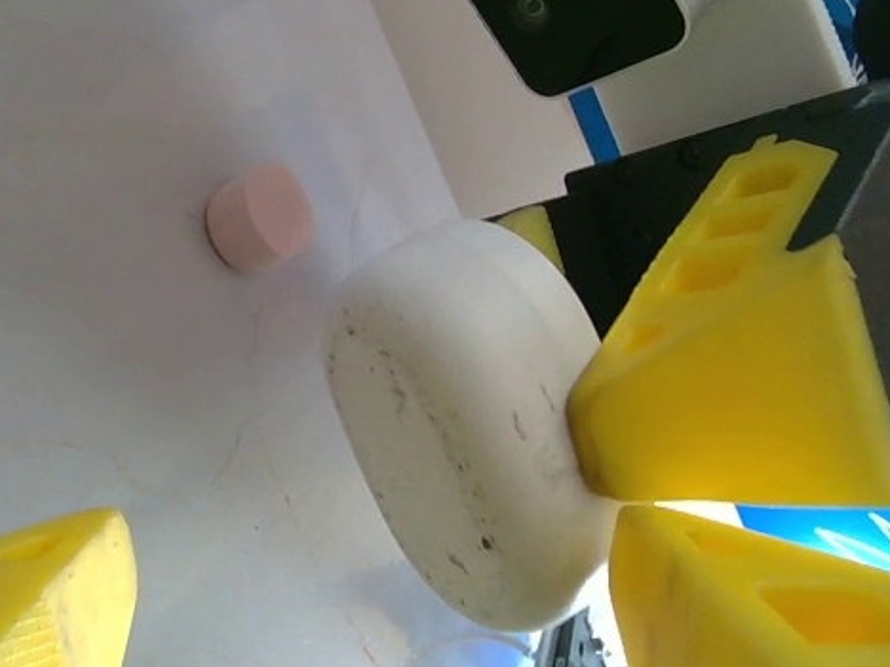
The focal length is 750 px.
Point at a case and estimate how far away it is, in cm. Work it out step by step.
Pixel: (463, 420)
Opposite edges: (408, 239), (568, 611)
Size in pixels = sqrt((568 - 408)^2 + (611 - 239)^2) = 405 px
Actual size: about 5.3 cm
Distance = focal length * actual size / size in pixels = 750 * 5.3 / 405 = 9.8 cm
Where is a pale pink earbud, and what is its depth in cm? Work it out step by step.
Pixel: (259, 215)
Opposite edges: (236, 175), (280, 262)
Size in pixels = sqrt((280 - 236)^2 + (262 - 175)^2) = 97 px
Actual size: about 4.0 cm
Distance = focal length * actual size / size in pixels = 750 * 4.0 / 97 = 30.9 cm
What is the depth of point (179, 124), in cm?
32.3
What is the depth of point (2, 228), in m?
0.22
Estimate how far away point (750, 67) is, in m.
0.15
